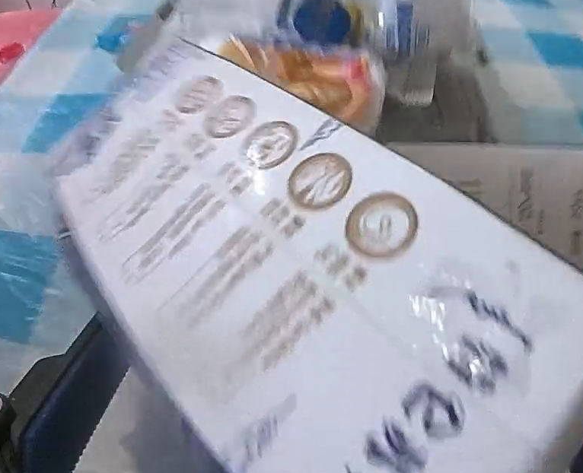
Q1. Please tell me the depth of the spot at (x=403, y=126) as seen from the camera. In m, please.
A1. 0.171 meters

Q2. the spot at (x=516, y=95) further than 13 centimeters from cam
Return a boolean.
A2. true

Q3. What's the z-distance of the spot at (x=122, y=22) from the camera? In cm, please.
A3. 33.1 centimeters

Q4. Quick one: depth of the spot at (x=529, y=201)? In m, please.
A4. 0.144 meters

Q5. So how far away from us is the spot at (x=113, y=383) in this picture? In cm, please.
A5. 9.9 centimeters

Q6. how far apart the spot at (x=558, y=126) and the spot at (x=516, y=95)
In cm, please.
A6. 3.6 centimeters

